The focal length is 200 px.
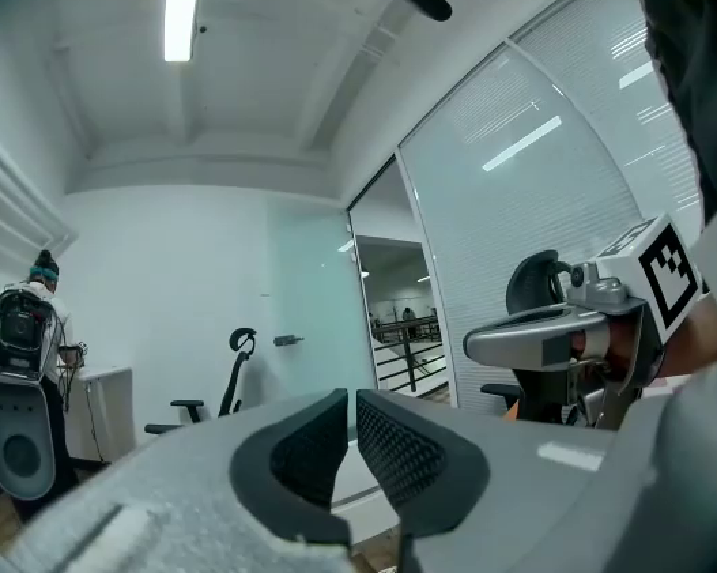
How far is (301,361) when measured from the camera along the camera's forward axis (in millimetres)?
1657

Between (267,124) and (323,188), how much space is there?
1114 mm

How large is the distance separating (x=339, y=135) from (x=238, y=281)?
2.277 m

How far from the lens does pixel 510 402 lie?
2.556ft

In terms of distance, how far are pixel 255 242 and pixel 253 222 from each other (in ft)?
0.707

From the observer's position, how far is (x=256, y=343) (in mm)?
1520

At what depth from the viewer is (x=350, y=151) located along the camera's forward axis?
86.32 inches

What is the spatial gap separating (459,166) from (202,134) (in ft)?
8.877

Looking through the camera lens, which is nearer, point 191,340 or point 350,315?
point 191,340

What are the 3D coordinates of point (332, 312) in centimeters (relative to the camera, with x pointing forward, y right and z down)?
(191.6, -24.5, 24.6)

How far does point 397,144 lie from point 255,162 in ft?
5.091

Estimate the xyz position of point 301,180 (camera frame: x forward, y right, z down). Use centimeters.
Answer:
(216.9, -65.1, -123.7)

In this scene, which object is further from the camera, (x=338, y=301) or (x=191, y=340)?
(x=338, y=301)

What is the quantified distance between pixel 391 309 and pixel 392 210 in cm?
144.8

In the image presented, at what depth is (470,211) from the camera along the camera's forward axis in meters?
1.057

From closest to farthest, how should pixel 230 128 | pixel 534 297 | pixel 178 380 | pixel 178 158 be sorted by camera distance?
pixel 534 297, pixel 178 380, pixel 178 158, pixel 230 128

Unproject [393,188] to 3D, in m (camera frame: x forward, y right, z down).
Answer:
(2.330, 0.432, -1.183)

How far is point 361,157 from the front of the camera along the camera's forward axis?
201.7 centimetres

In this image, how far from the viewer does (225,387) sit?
131.5cm

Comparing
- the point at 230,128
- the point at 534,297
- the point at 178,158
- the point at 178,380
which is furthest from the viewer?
the point at 230,128

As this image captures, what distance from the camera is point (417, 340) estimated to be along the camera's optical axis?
2.947 meters

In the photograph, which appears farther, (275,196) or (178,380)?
(275,196)

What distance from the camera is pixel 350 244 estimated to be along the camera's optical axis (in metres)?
2.215
